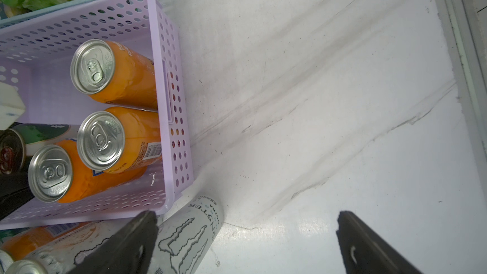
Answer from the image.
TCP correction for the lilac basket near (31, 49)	36.2cm to the left, then 3.9cm up.
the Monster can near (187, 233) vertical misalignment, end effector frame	9.4cm down.
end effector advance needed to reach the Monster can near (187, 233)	5.4cm.
